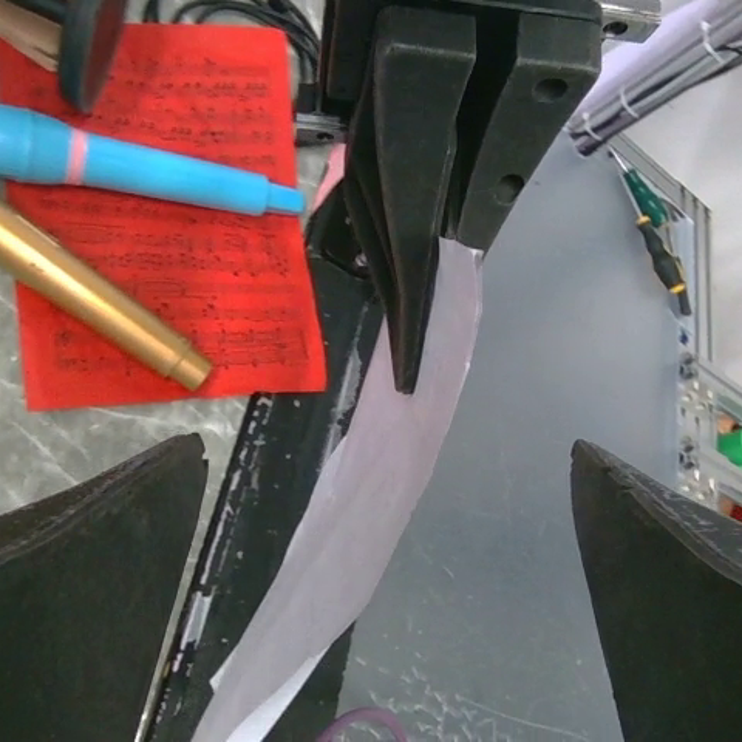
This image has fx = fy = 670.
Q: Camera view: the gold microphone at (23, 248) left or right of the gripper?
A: Left
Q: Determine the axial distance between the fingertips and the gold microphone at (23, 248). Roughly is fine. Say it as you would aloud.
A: Two hundred twenty-three millimetres
